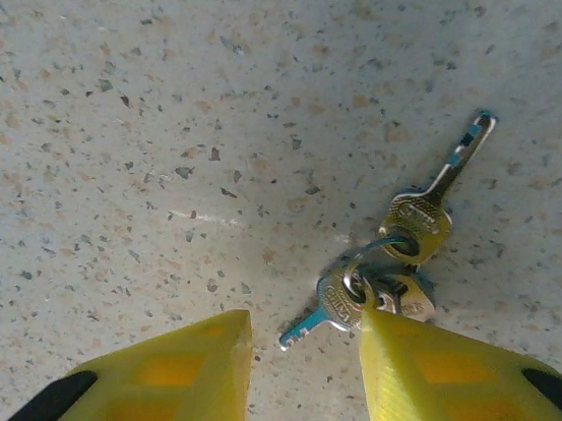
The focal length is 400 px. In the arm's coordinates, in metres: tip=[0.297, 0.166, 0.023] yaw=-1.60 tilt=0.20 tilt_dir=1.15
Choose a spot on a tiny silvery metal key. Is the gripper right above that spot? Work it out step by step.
Tiny silvery metal key: at (341, 304)
Where the gripper would land: (313, 297)
Error right in the picture ≈ 0.007 m
Error up in the picture ≈ 0.000 m
Picture right, in the arm's axes = (cos(yaw), sin(yaw)) = (cos(-1.60), sin(-1.60)) = (-0.029, -1.000)
Picture up, in the arm's axes = (-sin(yaw), cos(yaw)) = (1.000, -0.029)
Move = error right × picture right + error up × picture up = 0.007 × (-0.029, -1.000) + 0.000 × (1.000, -0.029) = (0.000, -0.007) m
New position = tip + move = (0.297, 0.166) + (0.000, -0.007) = (0.297, 0.159) m
Distance to move = √(0.000² + (-0.007)²) = 0.007 m
Lined up (within 0.02 m)? 0.007 < 0.02, so yes
